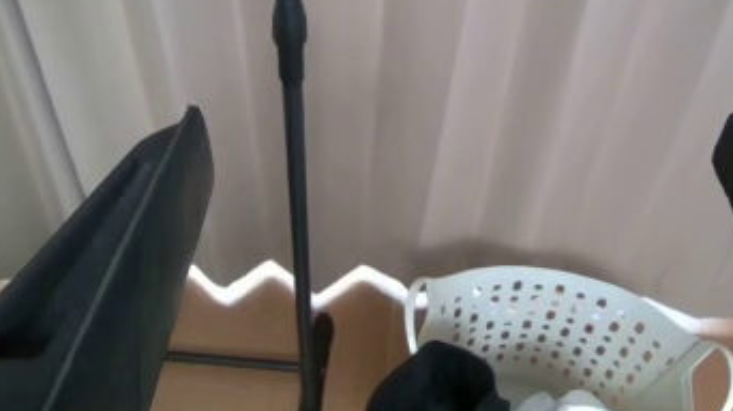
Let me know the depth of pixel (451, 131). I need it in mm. 1108 mm from the camera.
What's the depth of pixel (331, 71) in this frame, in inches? Maybe 41.7 in.
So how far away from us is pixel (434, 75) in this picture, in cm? Somewhere near 104.0 cm.
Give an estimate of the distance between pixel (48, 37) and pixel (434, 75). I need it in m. 0.560 m or so.
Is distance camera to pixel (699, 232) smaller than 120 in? yes
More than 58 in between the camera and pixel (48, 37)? no
